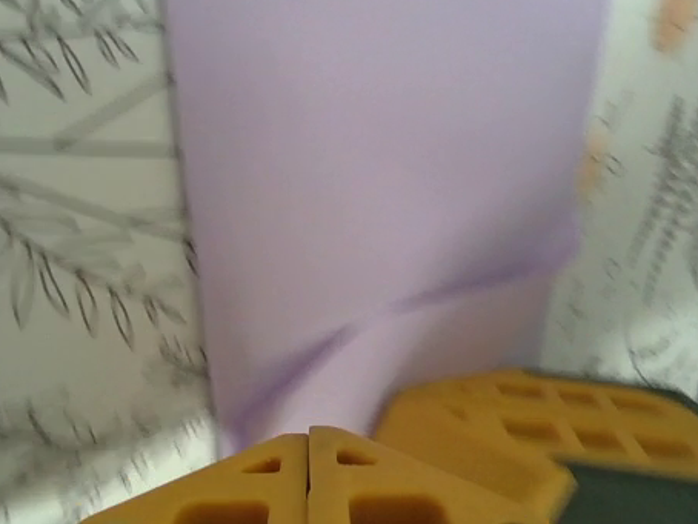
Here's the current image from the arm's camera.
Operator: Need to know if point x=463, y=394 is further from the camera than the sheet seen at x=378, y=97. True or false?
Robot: true
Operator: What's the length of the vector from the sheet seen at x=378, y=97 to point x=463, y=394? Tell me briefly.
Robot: 0.070 m
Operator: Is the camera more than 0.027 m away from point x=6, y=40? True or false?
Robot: true
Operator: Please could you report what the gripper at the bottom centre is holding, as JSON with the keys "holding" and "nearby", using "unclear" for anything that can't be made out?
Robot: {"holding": "unclear", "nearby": "lilac sheet"}
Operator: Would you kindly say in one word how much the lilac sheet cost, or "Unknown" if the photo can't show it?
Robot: Unknown
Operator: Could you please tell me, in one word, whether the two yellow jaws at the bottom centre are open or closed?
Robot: Closed
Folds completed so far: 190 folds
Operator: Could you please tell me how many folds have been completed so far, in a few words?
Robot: 190 folds completed
